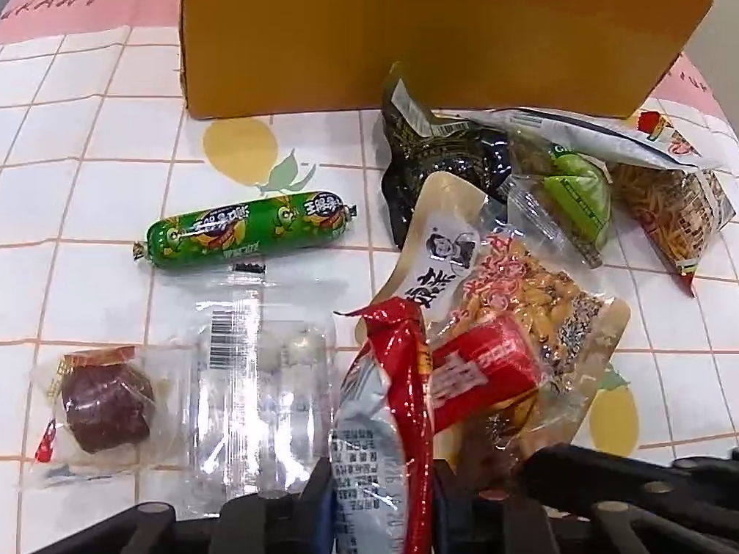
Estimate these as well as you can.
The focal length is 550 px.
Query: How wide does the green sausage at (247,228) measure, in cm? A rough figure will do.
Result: Close to 2 cm.
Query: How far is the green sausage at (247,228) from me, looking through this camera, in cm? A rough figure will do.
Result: Looks like 21 cm.
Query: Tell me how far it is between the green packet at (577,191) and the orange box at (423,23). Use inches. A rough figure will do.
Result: Best guess: 4 in.
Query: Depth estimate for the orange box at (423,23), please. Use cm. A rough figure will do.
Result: Somewhere near 23 cm.
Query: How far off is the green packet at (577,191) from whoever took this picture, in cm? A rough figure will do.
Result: Somewhere near 23 cm.
